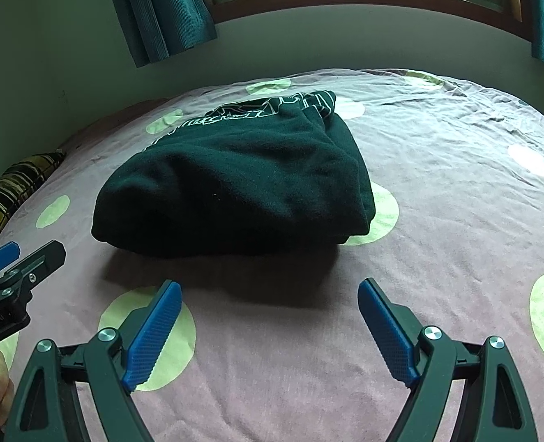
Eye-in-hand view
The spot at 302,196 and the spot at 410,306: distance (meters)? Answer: Straight-line distance, the spot at 302,196 to the spot at 410,306: 0.119 m.
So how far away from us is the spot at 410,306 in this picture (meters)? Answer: Looking through the camera, the spot at 410,306 is about 0.163 m away.
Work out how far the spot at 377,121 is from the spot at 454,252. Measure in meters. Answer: Measured point to point, the spot at 377,121 and the spot at 454,252 are 0.265 m apart.
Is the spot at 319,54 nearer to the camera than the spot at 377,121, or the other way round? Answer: Out of the spot at 377,121 and the spot at 319,54, closest to the camera is the spot at 377,121.
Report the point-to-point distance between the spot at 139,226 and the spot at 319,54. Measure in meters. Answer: The straight-line distance between the spot at 139,226 and the spot at 319,54 is 0.782 m.
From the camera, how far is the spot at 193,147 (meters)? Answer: Measured from the camera, the spot at 193,147 is 0.189 m away.
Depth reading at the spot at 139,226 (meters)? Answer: In this image, the depth of the spot at 139,226 is roughly 0.202 m.
